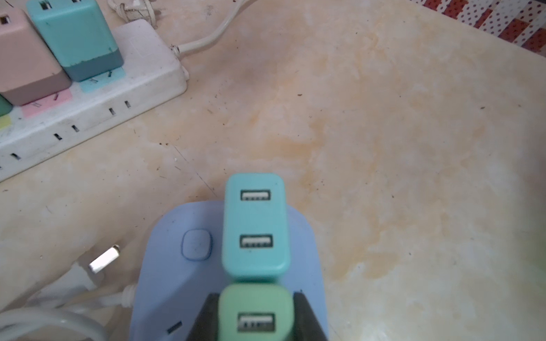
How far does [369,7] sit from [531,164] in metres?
0.23

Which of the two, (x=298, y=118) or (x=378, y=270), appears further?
(x=298, y=118)

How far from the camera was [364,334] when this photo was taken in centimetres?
14.3

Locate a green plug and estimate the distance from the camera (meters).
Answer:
[256, 333], 0.071 meters

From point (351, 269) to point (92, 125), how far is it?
22.1cm

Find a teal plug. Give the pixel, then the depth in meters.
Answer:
(254, 225), 0.086 meters

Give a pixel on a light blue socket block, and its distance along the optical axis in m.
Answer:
[170, 286], 0.114 m

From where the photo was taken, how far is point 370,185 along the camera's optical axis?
0.629 feet

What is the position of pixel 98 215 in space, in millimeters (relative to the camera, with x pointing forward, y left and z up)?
(159, 126, -30)

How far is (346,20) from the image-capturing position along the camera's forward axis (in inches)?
11.69

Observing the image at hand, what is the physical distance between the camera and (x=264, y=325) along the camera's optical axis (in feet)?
0.24

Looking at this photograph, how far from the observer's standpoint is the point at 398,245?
0.17 m

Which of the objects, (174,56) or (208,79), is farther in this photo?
(208,79)

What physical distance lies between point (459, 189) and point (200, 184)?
0.20 meters

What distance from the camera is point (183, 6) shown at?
0.940 ft

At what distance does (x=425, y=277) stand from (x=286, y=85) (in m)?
0.18

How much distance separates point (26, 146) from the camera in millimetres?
156

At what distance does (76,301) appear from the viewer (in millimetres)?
133

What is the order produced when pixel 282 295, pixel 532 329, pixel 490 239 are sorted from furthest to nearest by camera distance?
pixel 490 239, pixel 532 329, pixel 282 295

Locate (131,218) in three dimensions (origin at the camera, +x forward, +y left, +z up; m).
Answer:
(0.160, 0.102, -0.032)
